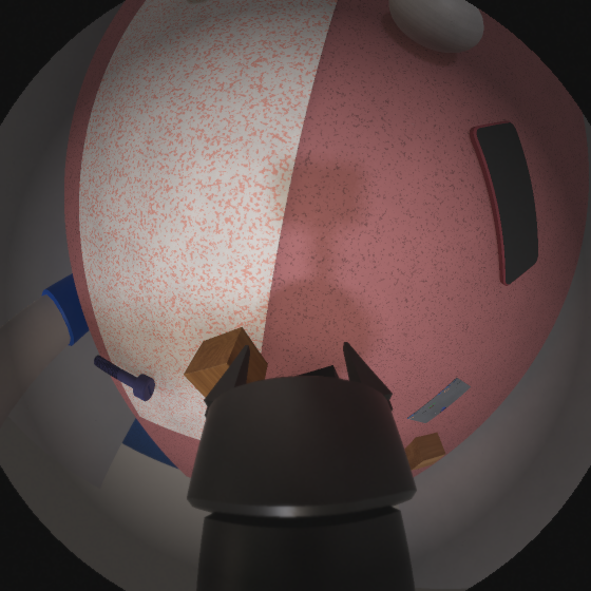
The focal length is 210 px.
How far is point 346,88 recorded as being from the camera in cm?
8.5

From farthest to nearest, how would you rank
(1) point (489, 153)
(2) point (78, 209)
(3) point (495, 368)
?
1. (3) point (495, 368)
2. (2) point (78, 209)
3. (1) point (489, 153)

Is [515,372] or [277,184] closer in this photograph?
[277,184]

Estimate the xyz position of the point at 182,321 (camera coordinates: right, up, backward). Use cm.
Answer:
(-9.6, -2.2, -16.0)

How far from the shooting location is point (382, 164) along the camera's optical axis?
4.23 inches

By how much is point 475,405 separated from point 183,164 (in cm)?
47.2

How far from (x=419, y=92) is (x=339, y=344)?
206 mm

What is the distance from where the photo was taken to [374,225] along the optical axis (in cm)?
12.5

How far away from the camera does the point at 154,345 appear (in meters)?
0.176

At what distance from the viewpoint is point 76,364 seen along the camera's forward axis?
1.078 feet

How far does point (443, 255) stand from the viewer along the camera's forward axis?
13.0 cm

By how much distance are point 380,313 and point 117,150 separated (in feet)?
0.818

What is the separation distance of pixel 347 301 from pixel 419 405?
18.9 centimetres

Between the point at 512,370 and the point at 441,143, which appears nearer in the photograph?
the point at 441,143

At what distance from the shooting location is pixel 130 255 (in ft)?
0.445

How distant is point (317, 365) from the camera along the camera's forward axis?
0.583 feet

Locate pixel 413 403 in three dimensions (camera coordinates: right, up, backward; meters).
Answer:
(0.143, -0.131, -0.207)
